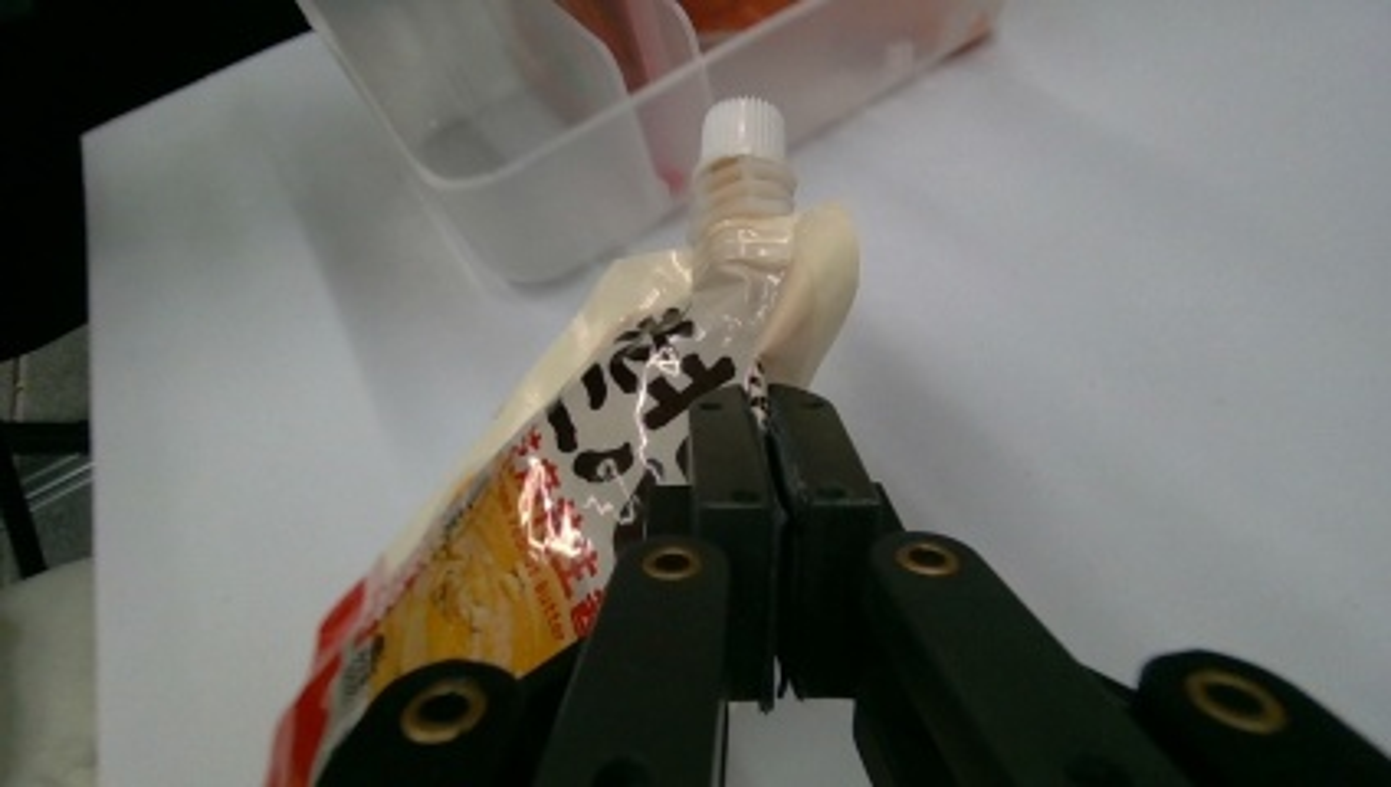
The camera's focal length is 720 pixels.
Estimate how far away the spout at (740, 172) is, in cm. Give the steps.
True span: about 2.0 cm
Edges: (697, 172), (788, 172)
Span in the image = 788 - 697 = 91 px
Distance = focal length * true span / span in the image = 720 * 2.0 / 91 = 15.8 cm
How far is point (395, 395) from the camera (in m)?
0.221
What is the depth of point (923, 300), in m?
0.202
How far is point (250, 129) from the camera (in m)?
0.334
